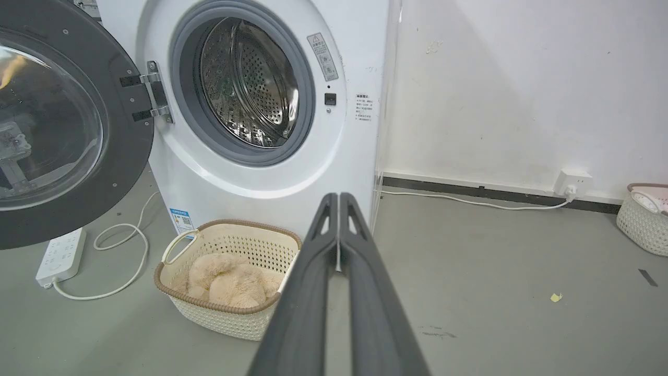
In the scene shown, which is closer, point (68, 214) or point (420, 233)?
point (68, 214)

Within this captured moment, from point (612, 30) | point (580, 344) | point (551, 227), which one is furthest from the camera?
point (551, 227)

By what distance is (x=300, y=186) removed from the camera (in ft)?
1.951

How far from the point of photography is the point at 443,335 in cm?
57.9

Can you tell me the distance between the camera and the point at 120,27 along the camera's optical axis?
20.58 inches

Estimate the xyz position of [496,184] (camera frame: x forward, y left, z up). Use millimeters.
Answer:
(1014, -645, -2)

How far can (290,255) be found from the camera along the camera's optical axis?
0.669 meters

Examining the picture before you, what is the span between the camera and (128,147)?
0.556 m

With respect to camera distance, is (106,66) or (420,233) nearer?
(106,66)

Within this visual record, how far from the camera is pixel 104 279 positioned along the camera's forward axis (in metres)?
0.711

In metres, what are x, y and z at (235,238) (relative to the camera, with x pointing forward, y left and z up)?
(0.705, 0.268, -0.149)

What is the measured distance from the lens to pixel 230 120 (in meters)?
0.696

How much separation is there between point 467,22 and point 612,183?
79.2 centimetres

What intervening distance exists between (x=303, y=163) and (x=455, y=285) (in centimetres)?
52.8

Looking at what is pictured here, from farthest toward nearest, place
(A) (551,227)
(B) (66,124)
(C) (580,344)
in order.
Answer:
1. (A) (551,227)
2. (C) (580,344)
3. (B) (66,124)

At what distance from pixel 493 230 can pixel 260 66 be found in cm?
95.0

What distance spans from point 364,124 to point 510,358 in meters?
0.583

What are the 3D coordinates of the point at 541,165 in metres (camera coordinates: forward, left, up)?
(0.937, -0.774, 0.067)

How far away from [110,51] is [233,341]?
0.649 metres

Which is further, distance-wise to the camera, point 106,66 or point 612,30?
point 612,30

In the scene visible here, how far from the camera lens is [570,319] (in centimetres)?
59.5

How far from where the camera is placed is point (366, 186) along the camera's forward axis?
1.773 ft

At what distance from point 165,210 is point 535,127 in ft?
4.600
